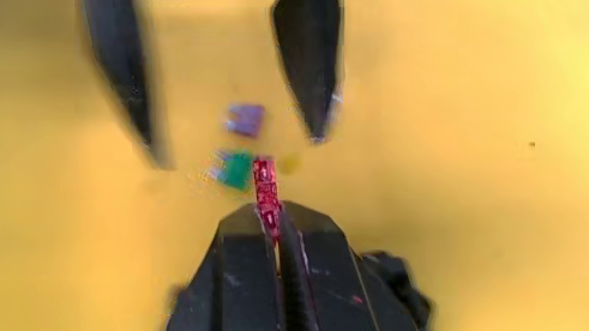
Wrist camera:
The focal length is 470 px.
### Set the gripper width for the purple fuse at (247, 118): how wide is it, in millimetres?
18

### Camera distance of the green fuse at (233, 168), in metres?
0.225

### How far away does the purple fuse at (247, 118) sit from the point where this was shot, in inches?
9.5

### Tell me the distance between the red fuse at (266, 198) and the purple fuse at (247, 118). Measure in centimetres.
15.1

